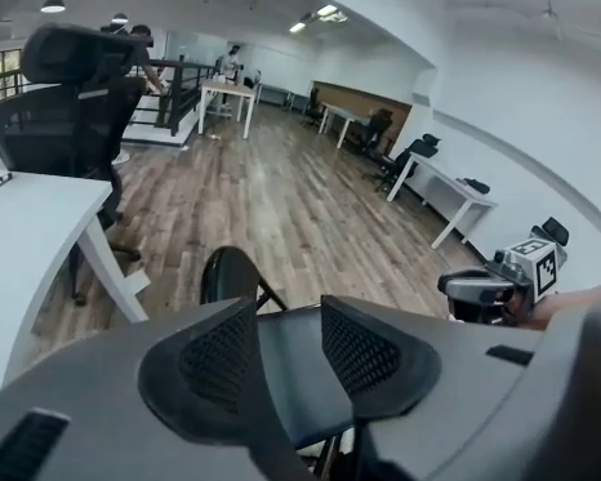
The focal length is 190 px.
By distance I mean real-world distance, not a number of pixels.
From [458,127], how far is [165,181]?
3.93m

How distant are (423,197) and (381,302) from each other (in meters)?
2.61

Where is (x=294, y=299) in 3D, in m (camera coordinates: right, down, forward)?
(-0.032, 0.348, 1.137)

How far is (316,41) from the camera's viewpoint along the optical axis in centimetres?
426.4

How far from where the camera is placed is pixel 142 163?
151.2cm

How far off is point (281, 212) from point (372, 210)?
1.16m

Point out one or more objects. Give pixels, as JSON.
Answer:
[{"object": "dark seat", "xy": [289, 377]}, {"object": "black office chair", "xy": [71, 119]}]

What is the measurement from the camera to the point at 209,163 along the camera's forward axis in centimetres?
189.4

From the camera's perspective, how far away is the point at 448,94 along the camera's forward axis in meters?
2.13

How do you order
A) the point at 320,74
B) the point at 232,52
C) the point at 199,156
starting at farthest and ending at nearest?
the point at 320,74 > the point at 232,52 > the point at 199,156

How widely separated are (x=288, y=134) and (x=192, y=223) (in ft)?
10.37

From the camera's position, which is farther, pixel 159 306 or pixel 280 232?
pixel 280 232

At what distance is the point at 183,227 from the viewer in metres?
1.21

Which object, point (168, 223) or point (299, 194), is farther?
point (299, 194)

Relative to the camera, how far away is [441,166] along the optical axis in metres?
2.24

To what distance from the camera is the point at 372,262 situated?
157.8 cm

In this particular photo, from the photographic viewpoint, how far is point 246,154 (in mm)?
2333

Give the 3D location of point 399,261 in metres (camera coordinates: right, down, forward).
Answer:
(0.892, 0.206, 1.698)
